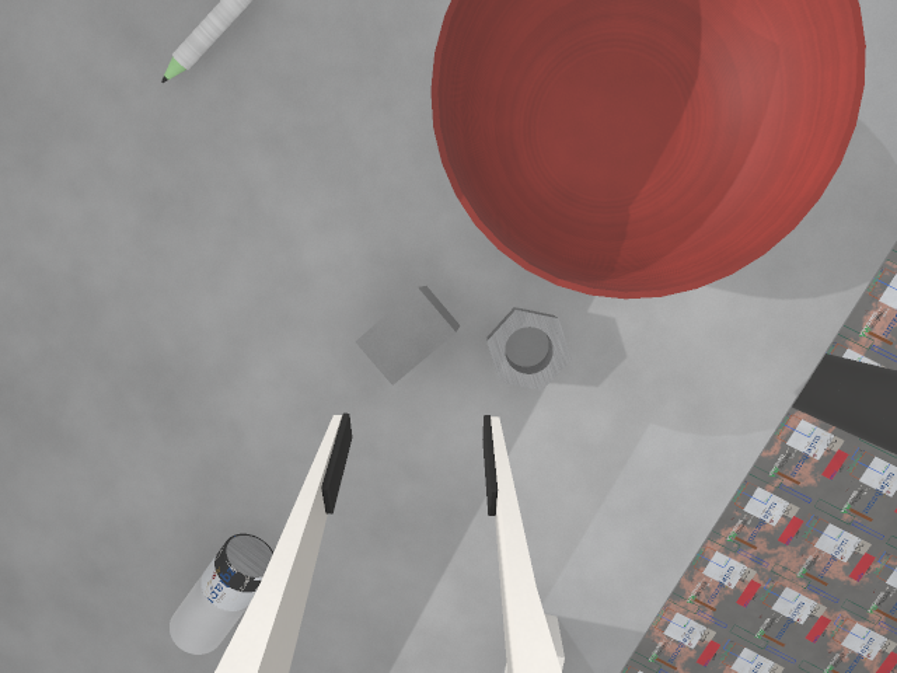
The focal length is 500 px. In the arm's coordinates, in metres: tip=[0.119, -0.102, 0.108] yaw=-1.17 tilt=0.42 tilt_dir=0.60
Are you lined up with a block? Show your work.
Block: at (408, 334)
Where the gripper would land: (450, 358)
Gap right in the image ≈ -0.019 m
Gap up in the image ≈ 0.018 m
Image right, in the arm's axes = (cos(yaw), sin(yaw)) = (cos(-1.17), sin(-1.17)) = (0.390, -0.921)
Image up, in the arm's axes = (-sin(yaw), cos(yaw)) = (0.921, 0.390)
Move = gap right · image right + gap up · image up = -0.019 · (0.390, -0.921) + 0.018 · (0.921, 0.390) = (0.009, 0.025) m
Goal = tip + move = (0.119, -0.102) + (0.009, 0.025) = (0.128, -0.077) m
Length of the move = √(0.009² + 0.025²) = 0.027 m
Lined up (within 0.02 m)? 0.027 ≥ 0.02, so no
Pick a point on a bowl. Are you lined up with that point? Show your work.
Bowl: at (644, 131)
Where the gripper would land: (450, 358)
Gap right in the image ≈ 0.097 m
Gap up in the image ≈ 0.122 m
Image right, in the arm's axes = (cos(yaw), sin(yaw)) = (cos(-1.17), sin(-1.17)) = (0.390, -0.921)
Image up, in the arm's axes = (-sin(yaw), cos(yaw)) = (0.921, 0.390)
Move = gap right · image right + gap up · image up = 0.097 · (0.390, -0.921) + 0.122 · (0.921, 0.390) = (0.150, -0.042) m
Goal = tip + move = (0.119, -0.102) + (0.150, -0.042) = (0.269, -0.144) m
Length of the move = √(0.150² + (-0.042)²) = 0.156 m
Lined up (within 0.02 m)? 0.156 ≥ 0.02, so no
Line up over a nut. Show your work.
Nut: at (534, 372)
Where the gripper would land: (450, 358)
Gap right in the image ≈ 0.046 m
Gap up in the image ≈ -0.002 m
Image right, in the arm's axes = (cos(yaw), sin(yaw)) = (cos(-1.17), sin(-1.17)) = (0.390, -0.921)
Image up, in the arm's axes = (-sin(yaw), cos(yaw)) = (0.921, 0.390)
Move = gap right · image right + gap up · image up = 0.046 · (0.390, -0.921) + (-0.002) · (0.921, 0.390) = (0.016, -0.043) m
Goal = tip + move = (0.119, -0.102) + (0.016, -0.043) = (0.135, -0.145) m
Length of the move = √(0.016² + (-0.043)²) = 0.046 m
Lined up before moving (within 0.02 m)? 0.046 ≥ 0.02, so no
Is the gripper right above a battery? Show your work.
Battery: at (220, 595)
Where the gripper would land: (450, 358)
Gap right in the image ≈ -0.124 m
Gap up in the image ≈ -0.130 m
Image right, in the arm's axes = (cos(yaw), sin(yaw)) = (cos(-1.17), sin(-1.17)) = (0.390, -0.921)
Image up, in the arm's axes = (-sin(yaw), cos(yaw)) = (0.921, 0.390)
Move = gap right · image right + gap up · image up = -0.124 · (0.390, -0.921) + (-0.130) · (0.921, 0.390) = (-0.168, 0.064) m
Goal = tip + move = (0.119, -0.102) + (-0.168, 0.064) = (-0.049, -0.038) m
Length of the move = √((-0.168)² + 0.064²) = 0.180 m
Lined up (within 0.02 m)? 0.180 ≥ 0.02, so no
